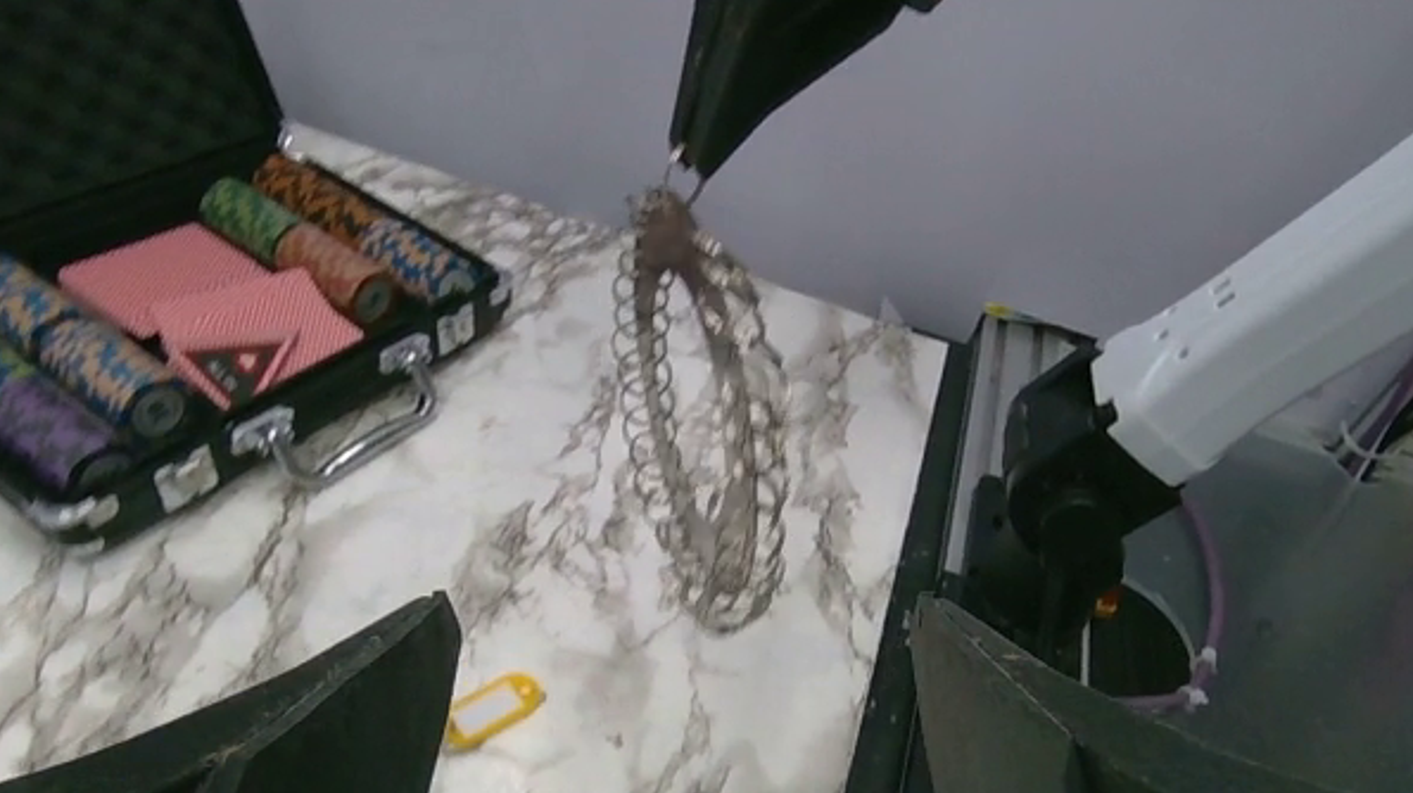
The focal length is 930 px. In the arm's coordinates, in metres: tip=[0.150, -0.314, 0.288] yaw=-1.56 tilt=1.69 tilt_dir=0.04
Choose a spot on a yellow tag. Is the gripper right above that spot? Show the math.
Yellow tag: pixel (495, 708)
Going straight down, the gripper lands: below the picture
Gap right in the picture ≈ -0.056 m
Gap up in the picture ≈ 0.152 m
Picture right, in the arm's axes = (cos(yaw), sin(yaw)) = (cos(-1.56), sin(-1.56)) = (0.011, -1.000)
Picture up, in the arm's axes = (-sin(yaw), cos(yaw)) = (1.000, 0.011)
Move = gap right × picture right + gap up × picture up = -0.056 × (0.011, -1.000) + 0.152 × (1.000, 0.011) = (0.151, 0.058) m
New position = tip + move = (0.150, -0.314) + (0.151, 0.058) = (0.301, -0.256) m
Distance to move = √(0.151² + 0.058²) = 0.162 m
Lined up (within 0.02 m)? 0.162 ≥ 0.02, so no
